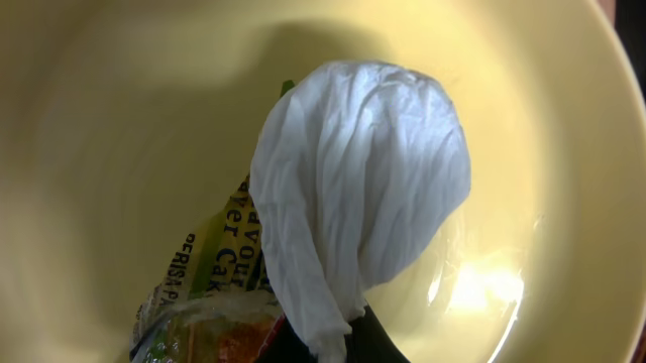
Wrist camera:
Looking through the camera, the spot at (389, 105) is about 7.6 centimeters away.
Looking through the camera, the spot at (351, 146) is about 7.6 centimeters away.
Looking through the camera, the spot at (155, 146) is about 9.1 centimeters away.
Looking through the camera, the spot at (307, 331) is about 6.4 centimeters away.
